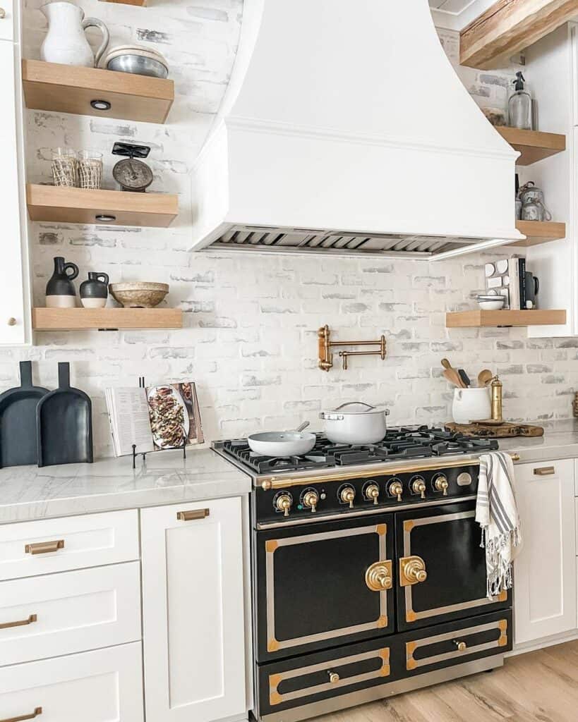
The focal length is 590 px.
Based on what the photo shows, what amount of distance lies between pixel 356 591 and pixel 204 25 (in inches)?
93.6

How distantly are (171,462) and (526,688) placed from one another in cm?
164

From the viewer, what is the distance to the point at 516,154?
2488 millimetres

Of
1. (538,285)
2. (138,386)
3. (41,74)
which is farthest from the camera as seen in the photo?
(538,285)

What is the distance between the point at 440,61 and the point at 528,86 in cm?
113

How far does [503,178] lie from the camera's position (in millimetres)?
2455

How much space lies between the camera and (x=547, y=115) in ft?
10.0

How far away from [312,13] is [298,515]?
5.84 ft

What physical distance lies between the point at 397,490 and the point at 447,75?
1626 mm

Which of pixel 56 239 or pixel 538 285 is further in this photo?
pixel 538 285

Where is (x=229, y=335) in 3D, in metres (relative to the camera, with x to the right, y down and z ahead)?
(-0.26, -0.11, 2.61)

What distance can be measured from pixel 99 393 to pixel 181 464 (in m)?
0.48

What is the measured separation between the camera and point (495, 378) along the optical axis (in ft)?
9.74

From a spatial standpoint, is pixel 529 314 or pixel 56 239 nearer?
pixel 56 239

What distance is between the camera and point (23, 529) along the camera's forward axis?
5.75 feet

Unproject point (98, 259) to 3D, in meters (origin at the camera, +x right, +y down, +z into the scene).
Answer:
(-0.78, -0.41, 2.42)

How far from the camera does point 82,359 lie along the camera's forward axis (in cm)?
240

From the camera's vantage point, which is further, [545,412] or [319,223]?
[545,412]

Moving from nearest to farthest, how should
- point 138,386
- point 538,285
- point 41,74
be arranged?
1. point 41,74
2. point 138,386
3. point 538,285

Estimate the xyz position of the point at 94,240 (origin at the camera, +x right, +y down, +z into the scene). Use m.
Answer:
(-0.79, -0.49, 2.41)

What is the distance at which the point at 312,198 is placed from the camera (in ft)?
7.05

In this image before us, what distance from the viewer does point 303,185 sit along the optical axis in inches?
84.0

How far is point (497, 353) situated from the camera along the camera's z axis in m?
3.15
